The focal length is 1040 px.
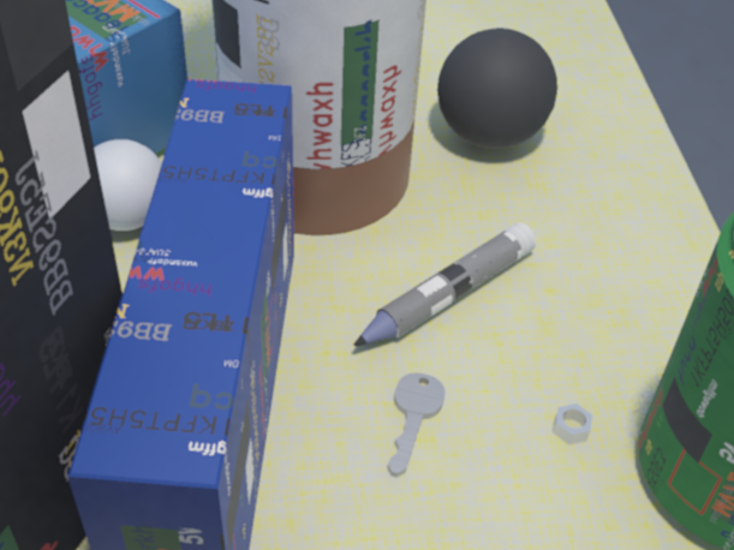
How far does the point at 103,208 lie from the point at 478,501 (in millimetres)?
173

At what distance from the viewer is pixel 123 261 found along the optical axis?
0.45 metres

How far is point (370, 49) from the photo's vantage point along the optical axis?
39.7 centimetres

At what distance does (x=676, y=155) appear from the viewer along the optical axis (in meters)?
0.51

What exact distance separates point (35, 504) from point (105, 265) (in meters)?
0.08

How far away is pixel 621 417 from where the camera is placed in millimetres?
403

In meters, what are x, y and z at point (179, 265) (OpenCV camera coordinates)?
(-0.058, -0.003, 0.321)

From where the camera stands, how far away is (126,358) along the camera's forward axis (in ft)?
0.97

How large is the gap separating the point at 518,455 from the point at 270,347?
101mm

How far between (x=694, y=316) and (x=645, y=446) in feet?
0.22

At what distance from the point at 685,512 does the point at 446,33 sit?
1.022 feet

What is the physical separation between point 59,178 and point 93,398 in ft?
0.20

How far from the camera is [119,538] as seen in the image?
0.959ft

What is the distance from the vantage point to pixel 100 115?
1.476 ft

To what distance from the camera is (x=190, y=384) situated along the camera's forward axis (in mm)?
290

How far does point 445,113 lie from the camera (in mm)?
491

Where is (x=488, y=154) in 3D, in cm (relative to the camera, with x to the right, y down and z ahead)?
(5.9, -5.9, 50.7)

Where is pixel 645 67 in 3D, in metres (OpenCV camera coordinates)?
(0.526, -0.392, 1.976)
